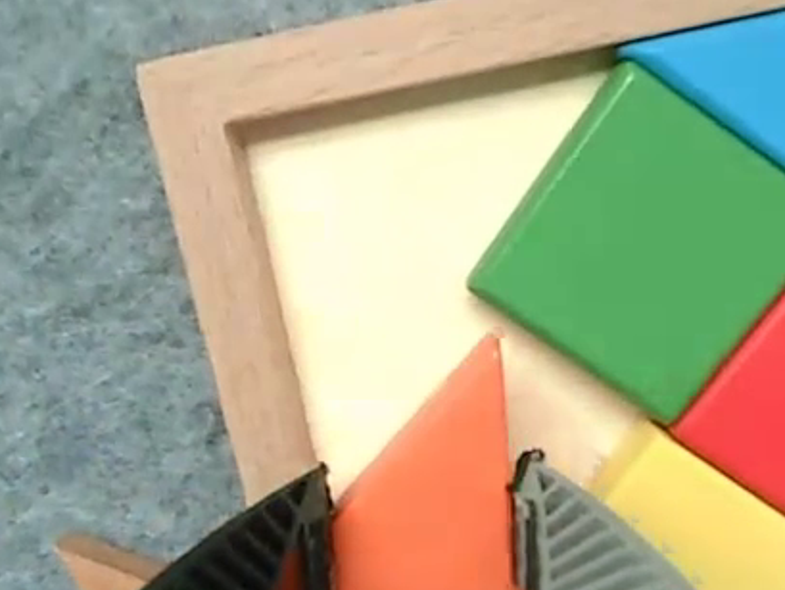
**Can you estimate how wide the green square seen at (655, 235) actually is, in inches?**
roughly 1.4in

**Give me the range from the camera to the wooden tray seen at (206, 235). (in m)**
roughly 0.119m

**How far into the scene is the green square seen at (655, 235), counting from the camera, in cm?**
roughly 11.5cm

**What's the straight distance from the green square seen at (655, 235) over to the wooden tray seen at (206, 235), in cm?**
roughly 6.0cm

